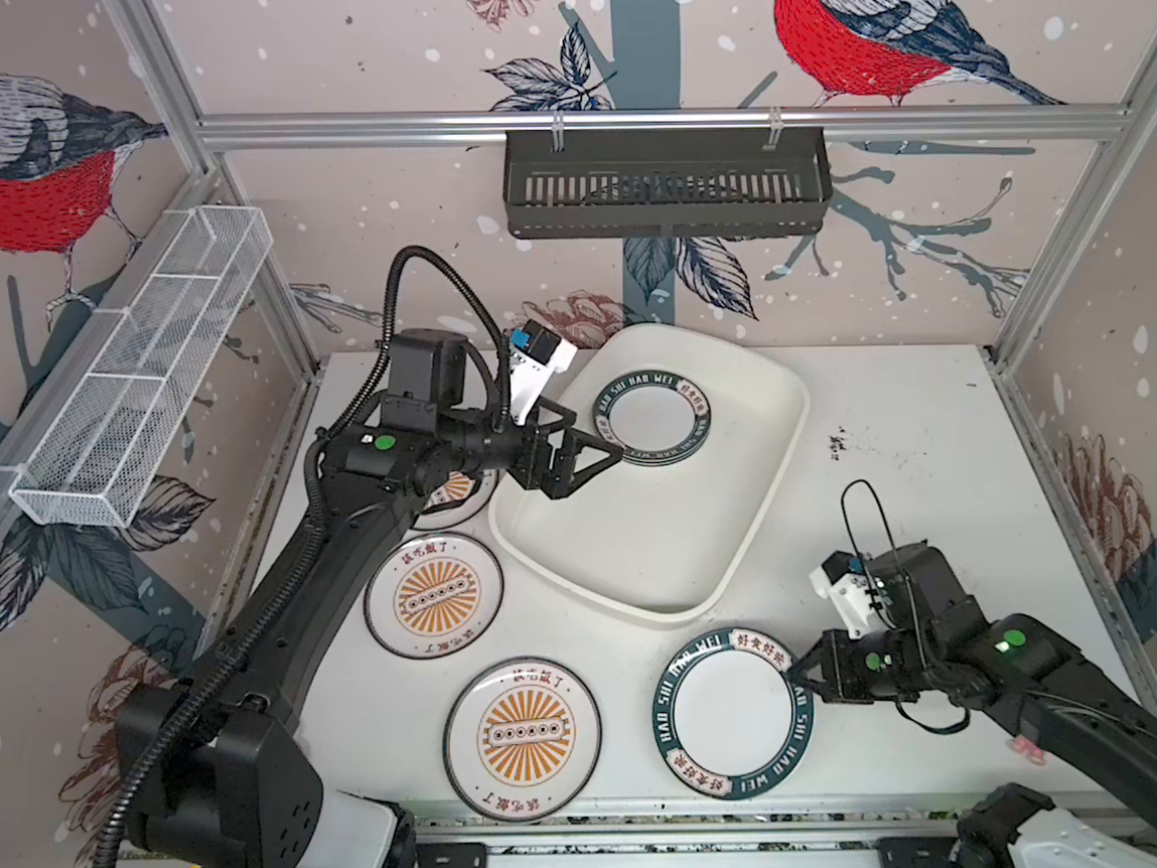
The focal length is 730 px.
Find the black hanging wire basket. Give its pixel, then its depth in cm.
(598, 189), 106.9 cm
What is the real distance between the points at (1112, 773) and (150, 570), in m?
0.982
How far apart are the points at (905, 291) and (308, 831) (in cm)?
108.6
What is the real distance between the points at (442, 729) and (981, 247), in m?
1.008
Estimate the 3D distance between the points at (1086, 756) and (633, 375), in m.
0.780
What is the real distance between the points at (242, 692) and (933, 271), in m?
1.099
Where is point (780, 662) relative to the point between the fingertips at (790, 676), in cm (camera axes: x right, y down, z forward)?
-0.8, -1.1, 1.2
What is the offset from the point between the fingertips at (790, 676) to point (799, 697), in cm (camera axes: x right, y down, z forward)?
0.5, 1.7, -1.7
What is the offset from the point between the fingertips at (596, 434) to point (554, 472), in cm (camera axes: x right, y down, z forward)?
-3.6, 3.3, -8.7
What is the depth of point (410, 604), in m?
0.948
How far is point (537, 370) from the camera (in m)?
0.680
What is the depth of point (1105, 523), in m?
1.022
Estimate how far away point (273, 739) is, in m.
0.411
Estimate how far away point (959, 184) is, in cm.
103.8
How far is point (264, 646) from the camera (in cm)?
44.5
